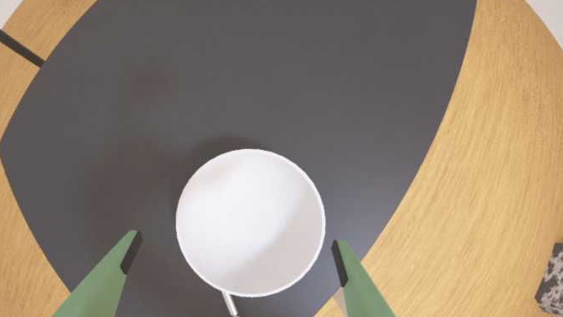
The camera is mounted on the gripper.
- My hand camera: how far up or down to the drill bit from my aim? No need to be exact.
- down 22 centimetres
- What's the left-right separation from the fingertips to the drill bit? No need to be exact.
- left 2 centimetres
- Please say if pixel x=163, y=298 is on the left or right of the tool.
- left
